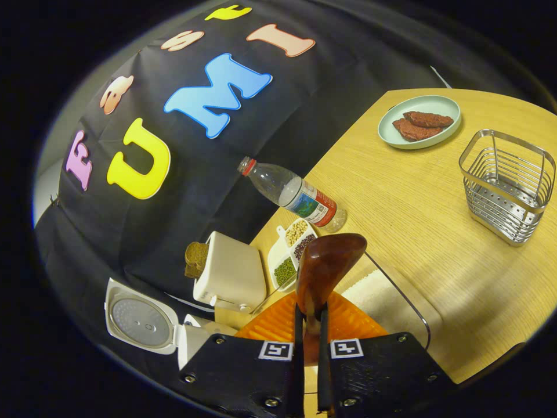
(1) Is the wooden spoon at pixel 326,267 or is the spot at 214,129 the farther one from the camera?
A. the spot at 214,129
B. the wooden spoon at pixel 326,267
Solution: A.
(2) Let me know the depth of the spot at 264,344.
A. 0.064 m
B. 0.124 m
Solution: A.
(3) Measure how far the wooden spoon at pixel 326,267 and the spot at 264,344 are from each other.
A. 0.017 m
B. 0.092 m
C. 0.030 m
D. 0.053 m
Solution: D.
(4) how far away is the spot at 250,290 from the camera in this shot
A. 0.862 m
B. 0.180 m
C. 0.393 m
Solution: C.
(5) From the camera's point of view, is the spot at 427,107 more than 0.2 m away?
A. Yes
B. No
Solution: A.
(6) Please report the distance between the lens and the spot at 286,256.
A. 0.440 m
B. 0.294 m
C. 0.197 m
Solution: A.
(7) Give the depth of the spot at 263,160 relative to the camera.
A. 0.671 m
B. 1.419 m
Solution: A.
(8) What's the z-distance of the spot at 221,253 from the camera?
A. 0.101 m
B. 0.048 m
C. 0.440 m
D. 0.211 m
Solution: C.
